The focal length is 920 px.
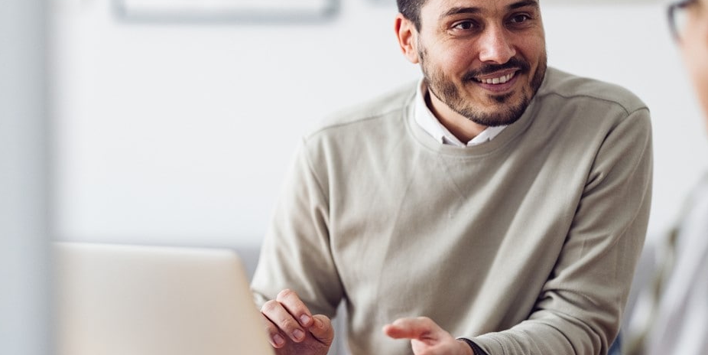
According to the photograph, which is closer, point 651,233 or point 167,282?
point 167,282

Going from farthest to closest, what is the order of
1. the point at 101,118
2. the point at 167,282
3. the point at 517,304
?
1. the point at 101,118
2. the point at 517,304
3. the point at 167,282

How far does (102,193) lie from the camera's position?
272cm

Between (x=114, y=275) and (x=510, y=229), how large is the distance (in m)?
0.76

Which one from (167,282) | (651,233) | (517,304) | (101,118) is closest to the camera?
(167,282)

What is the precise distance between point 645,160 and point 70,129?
5.37ft

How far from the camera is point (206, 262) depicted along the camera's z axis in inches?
40.4

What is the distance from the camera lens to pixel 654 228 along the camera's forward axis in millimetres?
2329

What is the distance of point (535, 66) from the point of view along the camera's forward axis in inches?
61.3

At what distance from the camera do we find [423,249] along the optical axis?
63.3 inches

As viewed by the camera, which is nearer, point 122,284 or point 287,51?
point 122,284

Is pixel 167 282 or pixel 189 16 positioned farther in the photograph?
pixel 189 16

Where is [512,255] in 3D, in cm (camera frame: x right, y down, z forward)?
(27, 13, 155)

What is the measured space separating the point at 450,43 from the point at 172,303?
2.56ft

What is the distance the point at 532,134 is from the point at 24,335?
0.90 m

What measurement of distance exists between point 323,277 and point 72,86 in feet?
4.30

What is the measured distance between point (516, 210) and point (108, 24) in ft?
4.99

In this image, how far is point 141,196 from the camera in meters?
2.69

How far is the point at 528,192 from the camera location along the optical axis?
5.15ft

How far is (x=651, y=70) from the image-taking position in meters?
2.35

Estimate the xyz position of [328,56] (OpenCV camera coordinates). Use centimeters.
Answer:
(-7, -33, 250)

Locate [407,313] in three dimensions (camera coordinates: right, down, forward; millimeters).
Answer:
(93, 236, 1606)

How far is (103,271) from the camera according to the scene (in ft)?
3.34
